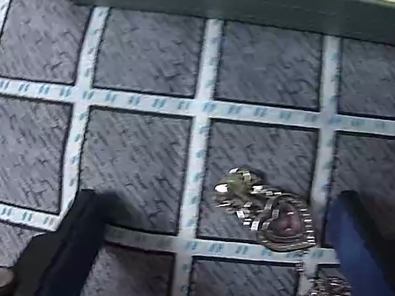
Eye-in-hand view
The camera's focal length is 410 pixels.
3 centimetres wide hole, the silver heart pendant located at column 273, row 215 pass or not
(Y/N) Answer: Y
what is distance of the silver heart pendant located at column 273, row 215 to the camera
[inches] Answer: 4.3
